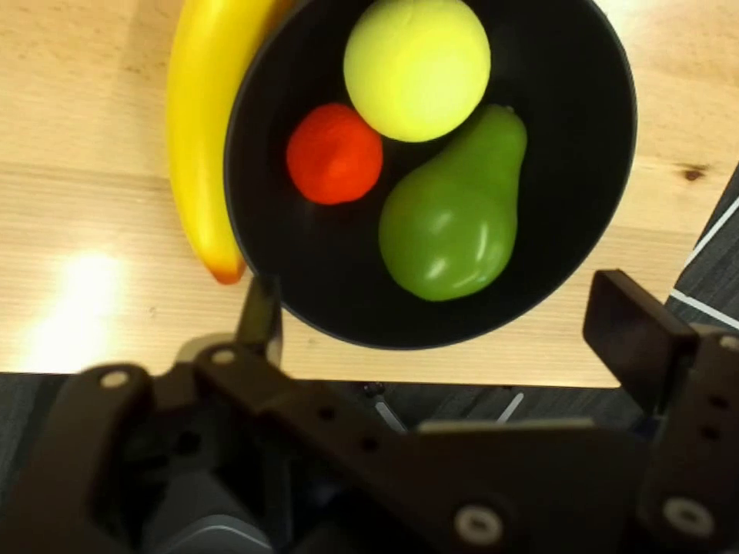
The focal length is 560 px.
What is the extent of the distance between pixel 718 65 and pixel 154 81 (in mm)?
306

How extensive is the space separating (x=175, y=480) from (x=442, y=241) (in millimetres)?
184

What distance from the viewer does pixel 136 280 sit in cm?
31.2

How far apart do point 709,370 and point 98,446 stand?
0.10 m

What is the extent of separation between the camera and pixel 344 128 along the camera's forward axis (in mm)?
250

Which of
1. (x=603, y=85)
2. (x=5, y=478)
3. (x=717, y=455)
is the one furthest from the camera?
(x=5, y=478)

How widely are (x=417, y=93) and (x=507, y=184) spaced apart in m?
0.07

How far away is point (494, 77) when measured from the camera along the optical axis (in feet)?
0.95

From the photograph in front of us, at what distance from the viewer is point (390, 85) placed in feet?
0.75

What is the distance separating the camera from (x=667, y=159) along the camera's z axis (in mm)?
348

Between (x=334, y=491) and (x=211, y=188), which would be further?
(x=211, y=188)

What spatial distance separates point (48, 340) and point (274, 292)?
0.24m

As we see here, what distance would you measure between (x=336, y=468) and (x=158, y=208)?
9.83 inches

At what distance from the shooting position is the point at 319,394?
0.308 ft

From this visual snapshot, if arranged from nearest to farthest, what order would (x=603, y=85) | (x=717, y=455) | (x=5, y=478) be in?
(x=717, y=455) < (x=603, y=85) < (x=5, y=478)

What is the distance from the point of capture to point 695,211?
37.2 cm

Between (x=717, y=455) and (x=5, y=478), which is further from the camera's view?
(x=5, y=478)

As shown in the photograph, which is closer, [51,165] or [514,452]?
[514,452]

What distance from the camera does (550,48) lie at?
26.1 cm

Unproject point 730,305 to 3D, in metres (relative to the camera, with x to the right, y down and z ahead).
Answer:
(0.891, 0.071, 1.423)

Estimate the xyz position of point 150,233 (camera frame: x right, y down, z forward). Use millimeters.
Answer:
(-118, -23, 301)

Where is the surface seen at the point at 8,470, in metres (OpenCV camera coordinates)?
(-0.813, 0.436, 1.247)

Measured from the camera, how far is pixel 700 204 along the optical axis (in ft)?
1.21
